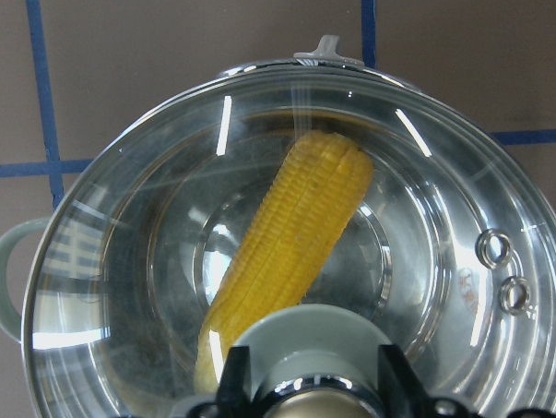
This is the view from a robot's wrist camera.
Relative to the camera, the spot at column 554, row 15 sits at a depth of 30.0 cm.
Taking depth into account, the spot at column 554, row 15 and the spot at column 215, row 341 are 32.4 cm apart.
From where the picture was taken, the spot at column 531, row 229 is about 19.5 cm away.
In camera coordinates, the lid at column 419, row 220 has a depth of 26.5 cm.
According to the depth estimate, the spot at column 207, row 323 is 25.7 cm from the camera.
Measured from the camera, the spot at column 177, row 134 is 19.7 cm away.
